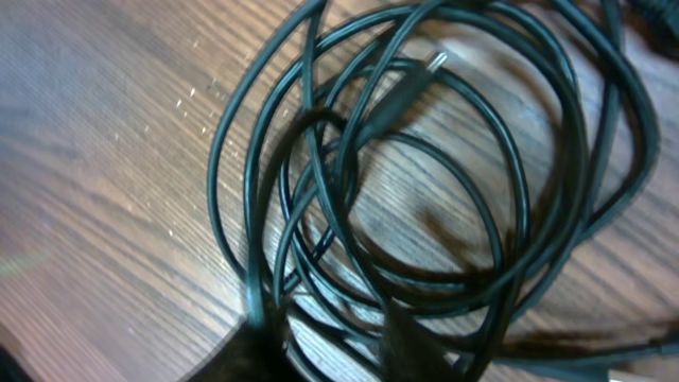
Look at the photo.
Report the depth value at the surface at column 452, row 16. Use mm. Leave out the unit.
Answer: 120
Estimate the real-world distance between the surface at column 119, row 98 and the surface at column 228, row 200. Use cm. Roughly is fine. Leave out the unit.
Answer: 9
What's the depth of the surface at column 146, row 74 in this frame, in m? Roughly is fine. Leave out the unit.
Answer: 0.18
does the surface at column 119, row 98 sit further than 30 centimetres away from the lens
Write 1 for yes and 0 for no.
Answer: 0
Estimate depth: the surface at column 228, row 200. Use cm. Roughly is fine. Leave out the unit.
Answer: 18
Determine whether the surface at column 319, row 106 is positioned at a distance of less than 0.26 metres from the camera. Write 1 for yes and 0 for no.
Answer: 1
